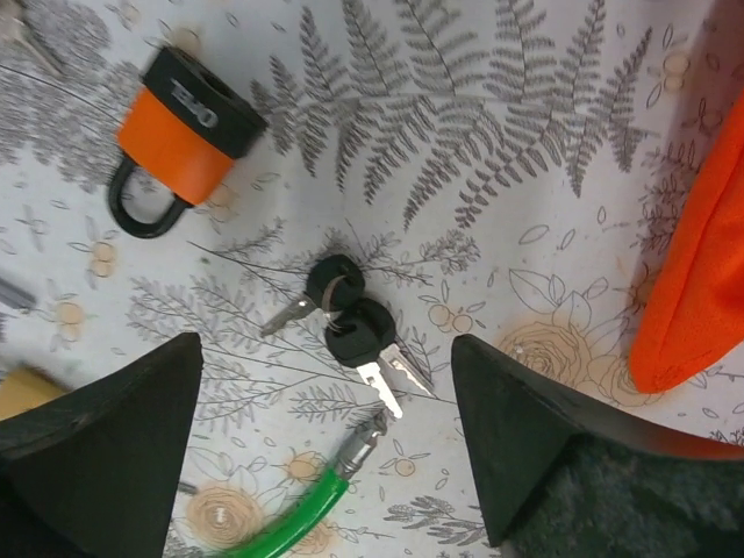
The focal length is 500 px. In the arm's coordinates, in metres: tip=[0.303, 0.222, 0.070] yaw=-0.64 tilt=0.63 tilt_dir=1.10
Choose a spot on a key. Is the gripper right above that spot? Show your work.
Key: pixel (336, 266)
Spot straight below the gripper: (344, 294)
Error right in the picture ≈ -0.003 m
Error up in the picture ≈ 0.010 m
Picture right, in the arm's axes = (cos(yaw), sin(yaw)) = (cos(-0.64), sin(-0.64)) = (0.802, -0.597)
Picture up, in the arm's axes = (-sin(yaw), cos(yaw)) = (0.597, 0.802)
Move = error right × picture right + error up × picture up = -0.003 × (0.802, -0.597) + 0.010 × (0.597, 0.802) = (0.004, 0.010) m
Target = tip + move = (0.303, 0.222) + (0.004, 0.010) = (0.307, 0.232) m
Length of the move = √(0.004² + 0.010²) = 0.011 m
Lined up (within 0.02 m)? 0.011 < 0.02, so yes
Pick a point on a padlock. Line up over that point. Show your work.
Padlock: pixel (192, 128)
Spot straight below the gripper: (344, 294)
Error right in the picture ≈ -0.053 m
Error up in the picture ≈ 0.065 m
Picture right, in the arm's axes = (cos(yaw), sin(yaw)) = (cos(-0.64), sin(-0.64)) = (0.802, -0.597)
Picture up, in the arm's axes = (-sin(yaw), cos(yaw)) = (0.597, 0.802)
Move = error right × picture right + error up × picture up = -0.053 × (0.802, -0.597) + 0.065 × (0.597, 0.802) = (-0.004, 0.084) m
Target = tip + move = (0.303, 0.222) + (-0.004, 0.084) = (0.299, 0.306) m
Length of the move = √((-0.004)² + 0.084²) = 0.084 m
Lined up before moving (within 0.02 m)? 0.084 ≥ 0.02, so no
